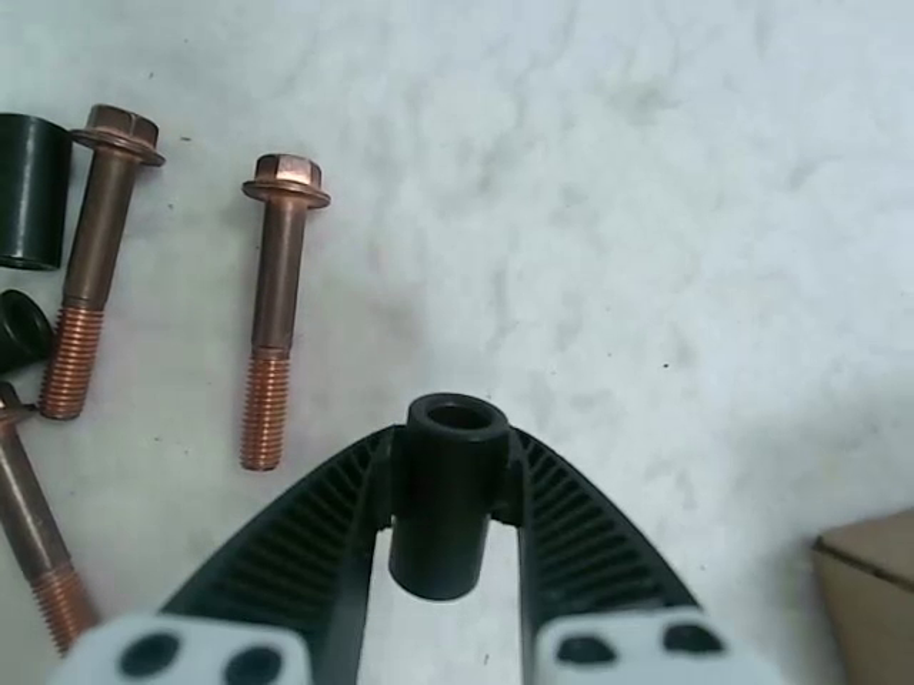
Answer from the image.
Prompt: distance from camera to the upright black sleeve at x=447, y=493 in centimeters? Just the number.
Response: 11.7

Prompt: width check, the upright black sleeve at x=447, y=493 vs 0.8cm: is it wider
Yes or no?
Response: yes

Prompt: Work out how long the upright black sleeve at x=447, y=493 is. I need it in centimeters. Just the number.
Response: 4.0

